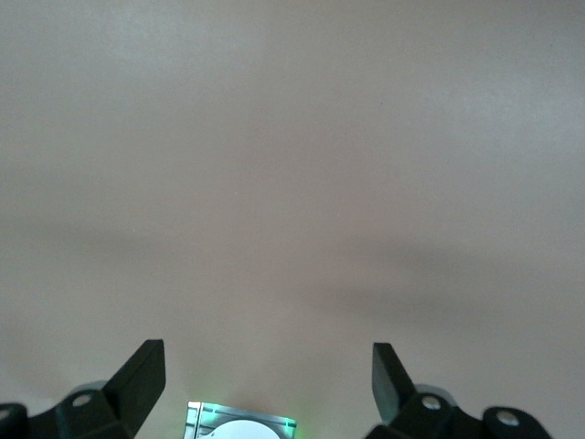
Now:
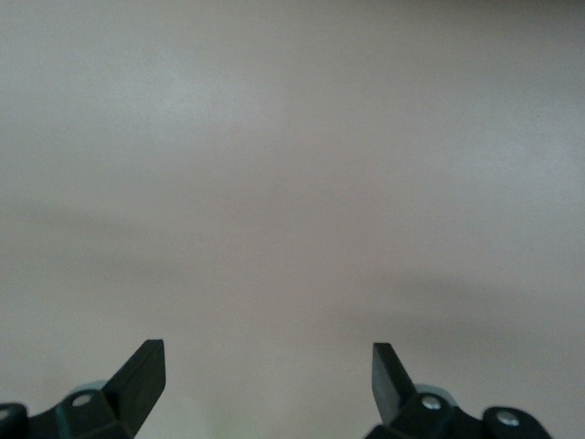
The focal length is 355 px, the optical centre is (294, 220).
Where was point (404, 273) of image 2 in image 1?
[394, 218]
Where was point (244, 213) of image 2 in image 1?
[220, 149]
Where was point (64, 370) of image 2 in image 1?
[23, 322]
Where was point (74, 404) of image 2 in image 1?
on the gripper
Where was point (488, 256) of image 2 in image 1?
[483, 202]
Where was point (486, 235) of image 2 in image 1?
[483, 179]
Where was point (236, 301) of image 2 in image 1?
[211, 247]
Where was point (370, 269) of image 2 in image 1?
[358, 214]
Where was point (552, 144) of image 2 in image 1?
[562, 78]
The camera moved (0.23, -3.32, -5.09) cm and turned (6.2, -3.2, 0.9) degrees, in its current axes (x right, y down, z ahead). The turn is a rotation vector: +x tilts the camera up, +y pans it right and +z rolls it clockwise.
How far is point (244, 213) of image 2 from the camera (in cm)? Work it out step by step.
Match in image 1: (220, 149)
Lens distortion: small
Without the rotation = (220, 149) rotated by (-6.2, 3.2, -0.9) degrees = (241, 190)
Shift in y = 190 - 213 = -23 px
Pixels from centre = 190 - 220 = -30 px
Depth = (focal length × move down - pixels from centre × move ahead) / shift = (355 × (-3.32) - (-30) × (-5.09)) / (-23) = (-1178.6 - 152.7) / (-23) = -1331.3 / (-23) = 57.9 cm
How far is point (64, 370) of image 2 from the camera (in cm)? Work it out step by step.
Match in image 1: (23, 322)
Lens distortion: small
Without the rotation = (23, 322) rotated by (-6.2, 3.2, -0.9) degrees = (46, 364)
Shift in x = 46 - 64 = -18 px
Pixels from centre = 46 - 294 = -248 px
Depth = (focal length × move right - pixels from centre × move ahead) / shift = (355 × 0.23 - (-248) × (-5.09)) / (-18) = (81.65 - 1262.32) / (-18) = -1180.67 / (-18) = 65.6 cm
